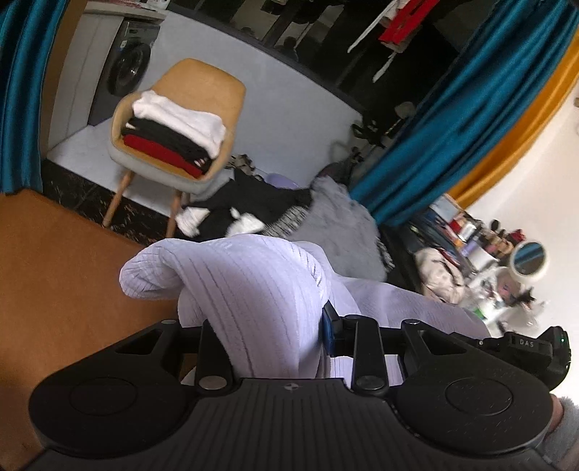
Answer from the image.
<question>In terms of depth, which comes first from the camera: the surface at (x=73, y=337) or the surface at (x=158, y=92)?
a) the surface at (x=73, y=337) b) the surface at (x=158, y=92)</question>
<answer>a</answer>
<question>Of the surface at (x=279, y=210) and the surface at (x=446, y=225), which is a longer way from the camera?
a) the surface at (x=446, y=225) b) the surface at (x=279, y=210)</question>
<answer>a</answer>
<question>Less than 19 inches from the camera: is that where the surface at (x=180, y=104) is?
a) No b) Yes</question>
<answer>a</answer>
<question>I'd like the distance from the camera to the surface at (x=72, y=198).
a) 435 inches b) 41 inches c) 91 inches d) 199 inches</question>
<answer>b</answer>
<question>Is the surface at (x=234, y=317) at less than 8 inches from the camera?
a) No b) Yes</question>
<answer>b</answer>
